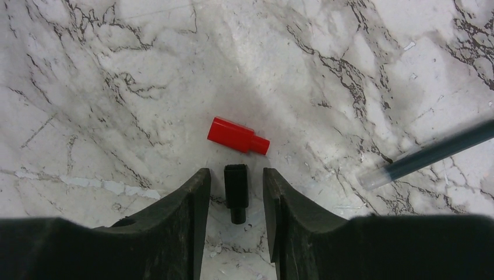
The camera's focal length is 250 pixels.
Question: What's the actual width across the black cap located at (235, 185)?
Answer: 1.3 centimetres.

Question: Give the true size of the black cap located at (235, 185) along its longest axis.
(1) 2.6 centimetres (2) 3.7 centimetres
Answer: (2) 3.7 centimetres

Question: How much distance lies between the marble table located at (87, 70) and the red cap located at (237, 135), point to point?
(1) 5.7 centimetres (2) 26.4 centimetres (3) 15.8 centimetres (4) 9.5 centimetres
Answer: (4) 9.5 centimetres

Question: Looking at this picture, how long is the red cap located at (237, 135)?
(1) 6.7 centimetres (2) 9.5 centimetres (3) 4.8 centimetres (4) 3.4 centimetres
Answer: (4) 3.4 centimetres

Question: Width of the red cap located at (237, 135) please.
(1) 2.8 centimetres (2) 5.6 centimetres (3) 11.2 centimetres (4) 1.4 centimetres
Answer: (4) 1.4 centimetres

